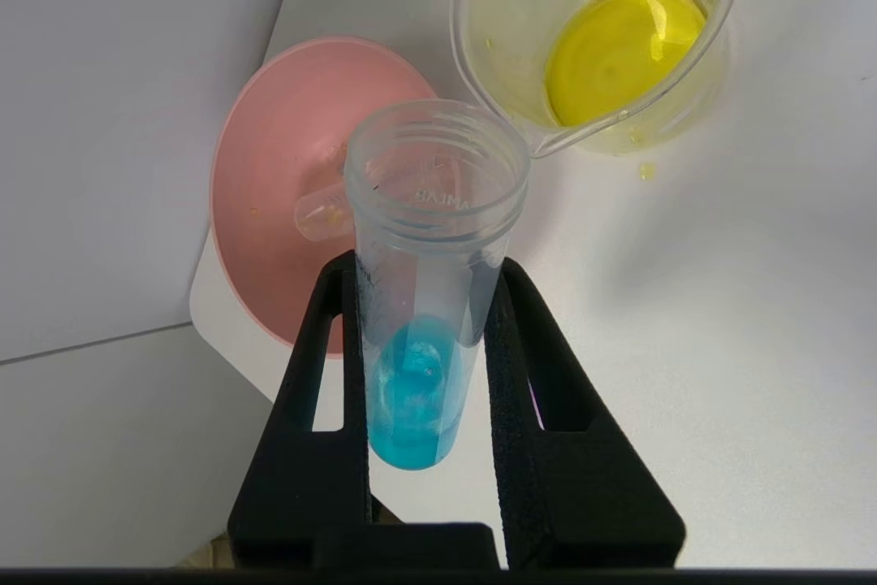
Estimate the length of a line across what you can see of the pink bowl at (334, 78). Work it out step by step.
Actual size ≈ 14.2 cm
Edge pixels: (232, 288), (366, 40)
Apparent size = √((366 - 232)² + (288 - 40)²) = 282 px
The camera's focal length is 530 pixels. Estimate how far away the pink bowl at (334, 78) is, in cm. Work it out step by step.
Depth = focal length × actual size / apparent size = 530 × 14.2 / 282 = 26.7 cm
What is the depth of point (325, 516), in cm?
6.9
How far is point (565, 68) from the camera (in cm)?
25.0
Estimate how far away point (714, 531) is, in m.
0.248
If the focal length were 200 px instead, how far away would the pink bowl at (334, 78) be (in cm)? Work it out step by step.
Depth = focal length × actual size / apparent size = 200 × 14.2 / 282 = 10.1 cm
